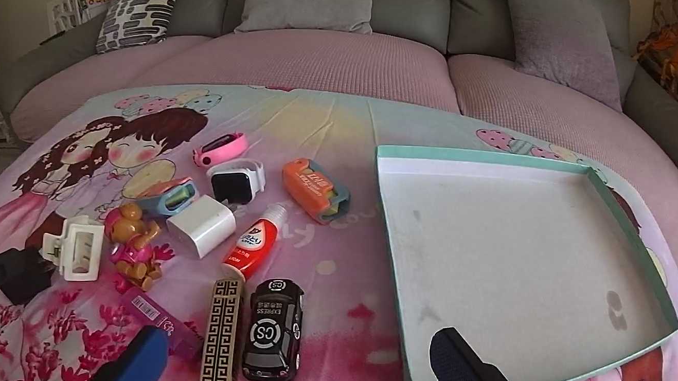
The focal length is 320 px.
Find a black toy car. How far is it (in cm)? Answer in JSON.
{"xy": [271, 340], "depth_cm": 16.9}
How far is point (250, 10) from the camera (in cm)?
76.2
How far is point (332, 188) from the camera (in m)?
0.27
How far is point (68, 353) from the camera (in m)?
0.18
